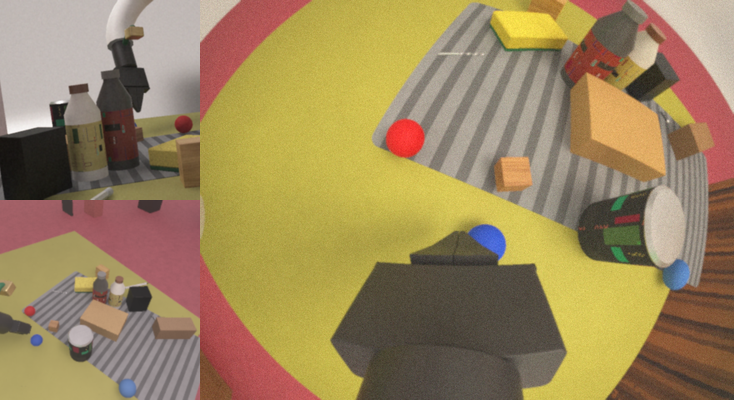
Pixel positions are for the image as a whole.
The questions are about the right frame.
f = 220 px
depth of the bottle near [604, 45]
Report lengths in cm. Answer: It's roughly 17.9 centimeters from the lens.
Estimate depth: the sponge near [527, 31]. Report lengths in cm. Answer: Roughly 24.5 centimeters from the viewpoint.
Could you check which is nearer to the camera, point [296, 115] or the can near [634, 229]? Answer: The can near [634, 229], I think.
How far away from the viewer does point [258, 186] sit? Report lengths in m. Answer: Looks like 0.202 meters.
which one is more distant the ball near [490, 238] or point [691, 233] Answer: It would be point [691, 233].
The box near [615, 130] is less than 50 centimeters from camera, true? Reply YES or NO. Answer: YES
